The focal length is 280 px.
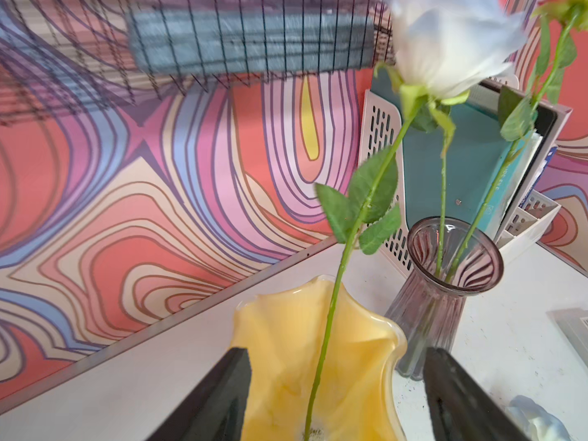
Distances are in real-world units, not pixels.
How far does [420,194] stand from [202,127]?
1.078 feet

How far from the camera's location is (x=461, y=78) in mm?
133

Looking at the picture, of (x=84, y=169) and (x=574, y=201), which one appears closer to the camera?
(x=84, y=169)

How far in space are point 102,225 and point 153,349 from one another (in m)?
0.193

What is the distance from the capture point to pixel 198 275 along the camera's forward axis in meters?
0.508

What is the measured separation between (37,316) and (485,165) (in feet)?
1.917

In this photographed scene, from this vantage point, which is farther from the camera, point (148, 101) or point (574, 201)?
point (574, 201)

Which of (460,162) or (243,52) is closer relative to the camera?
(243,52)

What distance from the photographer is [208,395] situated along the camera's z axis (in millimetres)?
77

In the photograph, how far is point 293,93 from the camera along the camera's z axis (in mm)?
413

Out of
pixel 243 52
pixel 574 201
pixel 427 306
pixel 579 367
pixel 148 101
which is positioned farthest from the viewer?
pixel 574 201

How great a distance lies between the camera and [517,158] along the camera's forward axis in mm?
258

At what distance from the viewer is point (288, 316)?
243 millimetres

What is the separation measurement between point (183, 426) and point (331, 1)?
21.0 centimetres

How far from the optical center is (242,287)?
53.0cm

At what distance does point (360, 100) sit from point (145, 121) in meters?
0.331

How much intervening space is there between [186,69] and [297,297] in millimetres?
171

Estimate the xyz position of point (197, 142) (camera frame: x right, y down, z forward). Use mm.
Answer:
(-125, -99, 390)

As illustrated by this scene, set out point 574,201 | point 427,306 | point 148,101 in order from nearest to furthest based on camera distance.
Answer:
point 427,306, point 148,101, point 574,201

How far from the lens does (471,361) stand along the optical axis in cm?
39.0

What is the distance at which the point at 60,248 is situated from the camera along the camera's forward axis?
1.256 feet

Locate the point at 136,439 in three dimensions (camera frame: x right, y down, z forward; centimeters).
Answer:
(-18.7, 25.0, 38.3)

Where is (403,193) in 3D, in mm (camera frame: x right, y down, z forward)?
(186, -42, 443)
